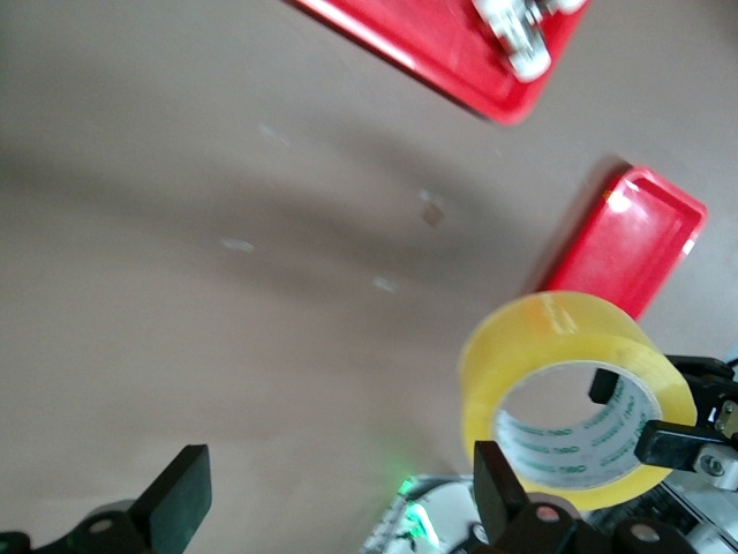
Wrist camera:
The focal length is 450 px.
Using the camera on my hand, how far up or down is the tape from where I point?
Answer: Up: 1.4 centimeters.
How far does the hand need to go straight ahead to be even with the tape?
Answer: 14.1 centimeters.
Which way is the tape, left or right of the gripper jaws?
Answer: Right.
